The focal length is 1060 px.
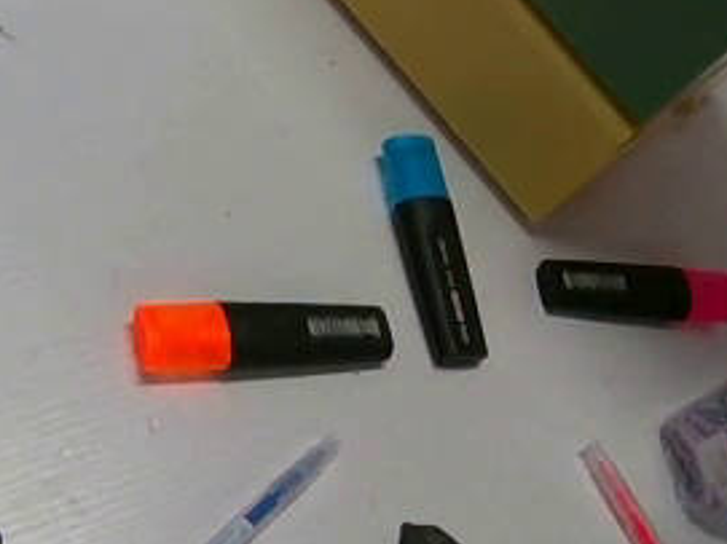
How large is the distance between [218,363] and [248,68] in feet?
0.512

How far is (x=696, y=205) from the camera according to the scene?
1.880 feet

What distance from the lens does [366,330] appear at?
42.3 cm

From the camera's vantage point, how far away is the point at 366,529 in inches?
15.49

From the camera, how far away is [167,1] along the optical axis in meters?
0.481

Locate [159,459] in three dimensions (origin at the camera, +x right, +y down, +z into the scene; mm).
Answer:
(-73, 67, 370)

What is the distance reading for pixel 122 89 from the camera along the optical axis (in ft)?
1.459

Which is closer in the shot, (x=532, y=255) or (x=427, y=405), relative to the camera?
(x=427, y=405)

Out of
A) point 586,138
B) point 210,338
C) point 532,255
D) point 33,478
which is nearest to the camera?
point 33,478

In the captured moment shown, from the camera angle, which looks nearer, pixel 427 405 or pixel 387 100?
pixel 427 405

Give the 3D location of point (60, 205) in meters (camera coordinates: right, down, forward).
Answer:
(-0.117, -0.026, 0.404)

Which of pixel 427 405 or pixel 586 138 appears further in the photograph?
pixel 586 138

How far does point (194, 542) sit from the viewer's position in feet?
1.180

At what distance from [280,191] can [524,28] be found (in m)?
0.120

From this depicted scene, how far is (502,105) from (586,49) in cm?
4.9

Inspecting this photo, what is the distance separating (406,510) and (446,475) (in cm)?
2.6

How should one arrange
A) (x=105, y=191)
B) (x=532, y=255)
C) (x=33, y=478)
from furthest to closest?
(x=532, y=255), (x=105, y=191), (x=33, y=478)

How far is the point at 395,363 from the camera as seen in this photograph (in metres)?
0.438

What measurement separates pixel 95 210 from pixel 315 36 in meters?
0.154

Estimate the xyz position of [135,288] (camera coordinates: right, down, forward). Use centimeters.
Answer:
(-8.7, 0.6, 40.1)

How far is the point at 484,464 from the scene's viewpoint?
1.419ft

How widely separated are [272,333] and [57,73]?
0.468 feet

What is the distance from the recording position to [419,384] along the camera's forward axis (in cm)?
43.8
